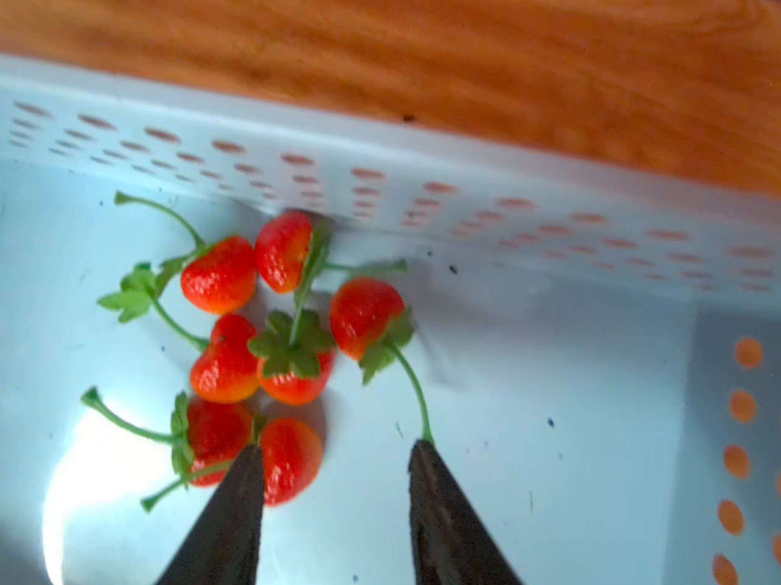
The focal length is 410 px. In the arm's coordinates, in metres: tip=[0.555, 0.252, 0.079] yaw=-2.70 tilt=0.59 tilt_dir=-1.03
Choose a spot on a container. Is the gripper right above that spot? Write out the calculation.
Container: pixel (675, 348)
Where the gripper would land: (353, 405)
Error right in the image ≈ 0.110 m
Error up in the image ≈ 0.020 m
Image right, in the arm's axes = (cos(yaw), sin(yaw)) = (cos(-2.70), sin(-2.70)) = (-0.904, -0.427)
Image up, in the arm's axes = (-sin(yaw), cos(yaw)) = (0.427, -0.904)
Move = error right * image right + error up * image up = 0.110 * (-0.904, -0.427) + 0.020 * (0.427, -0.904) = (-0.091, -0.065) m
New position = tip + move = (0.555, 0.252) + (-0.091, -0.065) = (0.464, 0.187) m
Length of the move = sqrt((-0.091)^2 + (-0.065)^2) = 0.112 m
Lined up (within 0.02 m)? 0.112 >= 0.02, so no
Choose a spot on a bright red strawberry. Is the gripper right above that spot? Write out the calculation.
Bright red strawberry: pixel (291, 445)
Where the gripper would land: (353, 405)
Error right in the image ≈ -0.020 m
Error up in the image ≈ -0.010 m
Image right, in the arm's axes = (cos(yaw), sin(yaw)) = (cos(-2.70), sin(-2.70)) = (-0.904, -0.427)
Image up, in the arm's axes = (-sin(yaw), cos(yaw)) = (0.427, -0.904)
Move = error right * image right + error up * image up = -0.020 * (-0.904, -0.427) + (-0.010) * (0.427, -0.904) = (0.014, 0.018) m
New position = tip + move = (0.555, 0.252) + (0.014, 0.018) = (0.569, 0.270) m
Length of the move = sqrt(0.014^2 + 0.018^2) = 0.023 m
Lined up (within 0.02 m)? 0.023 >= 0.02, so no
